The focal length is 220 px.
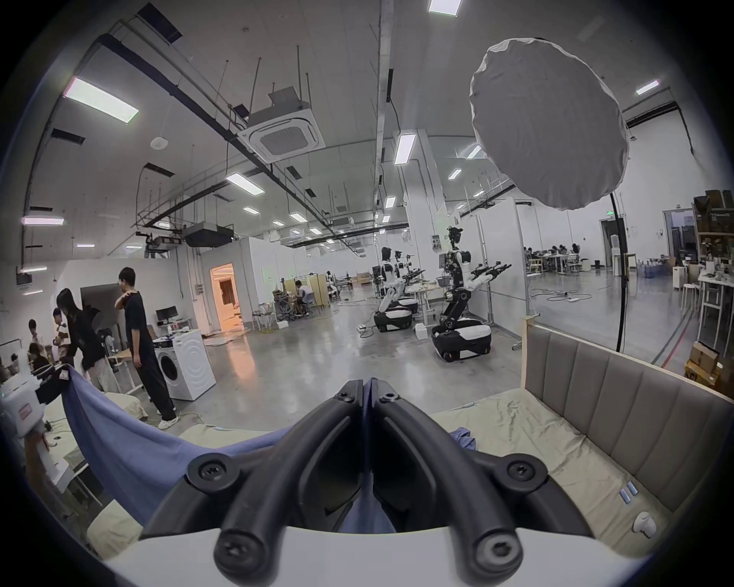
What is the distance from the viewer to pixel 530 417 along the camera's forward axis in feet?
2.19

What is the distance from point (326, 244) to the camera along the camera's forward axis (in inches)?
294.96

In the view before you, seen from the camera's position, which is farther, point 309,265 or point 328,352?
point 309,265

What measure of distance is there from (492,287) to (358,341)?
2452mm

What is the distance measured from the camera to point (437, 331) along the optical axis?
256.7 centimetres

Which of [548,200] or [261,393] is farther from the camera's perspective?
[261,393]

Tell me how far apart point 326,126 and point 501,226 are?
199.00 inches

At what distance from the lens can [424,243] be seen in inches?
233.24

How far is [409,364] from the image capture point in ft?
8.41

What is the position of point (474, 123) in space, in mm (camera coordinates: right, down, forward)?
(577, -908, 829)

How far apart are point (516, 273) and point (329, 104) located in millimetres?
5155

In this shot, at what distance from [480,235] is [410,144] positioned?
2.20 meters

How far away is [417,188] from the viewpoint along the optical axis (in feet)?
19.01

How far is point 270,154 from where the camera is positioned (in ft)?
8.98

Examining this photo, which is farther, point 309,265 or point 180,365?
point 309,265

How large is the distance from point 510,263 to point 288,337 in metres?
4.72

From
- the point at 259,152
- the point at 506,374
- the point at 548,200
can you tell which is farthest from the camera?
the point at 259,152

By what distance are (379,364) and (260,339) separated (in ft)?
12.18

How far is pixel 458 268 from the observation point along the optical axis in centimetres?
231.2

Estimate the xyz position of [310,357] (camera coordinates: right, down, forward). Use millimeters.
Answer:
(-915, 1038, 3378)

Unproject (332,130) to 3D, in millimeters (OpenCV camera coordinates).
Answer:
(-950, -4488, 4820)

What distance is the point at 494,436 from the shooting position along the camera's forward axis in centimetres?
65.4

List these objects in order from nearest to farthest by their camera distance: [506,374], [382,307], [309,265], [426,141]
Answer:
[506,374] → [382,307] → [426,141] → [309,265]
